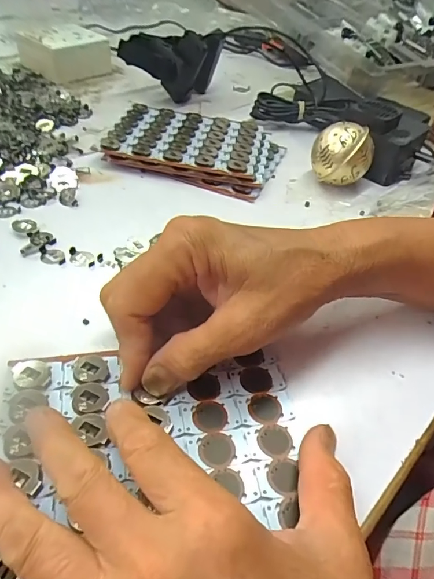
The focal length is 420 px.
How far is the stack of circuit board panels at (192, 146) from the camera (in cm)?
41.9
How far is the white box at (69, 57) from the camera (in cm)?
54.5
